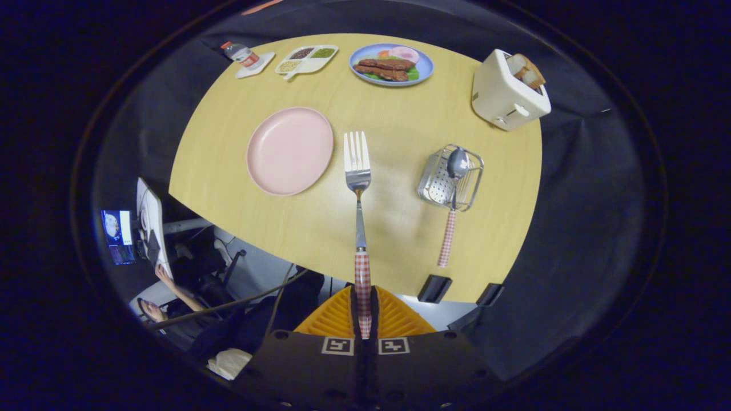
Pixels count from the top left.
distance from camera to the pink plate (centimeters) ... 34.6
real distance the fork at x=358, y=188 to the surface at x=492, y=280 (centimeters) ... 44.0
